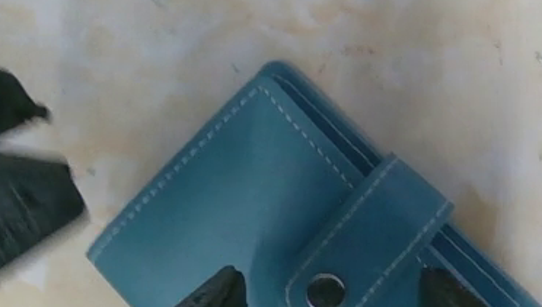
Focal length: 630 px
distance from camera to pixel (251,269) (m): 0.160
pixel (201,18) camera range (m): 0.185
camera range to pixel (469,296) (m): 0.115
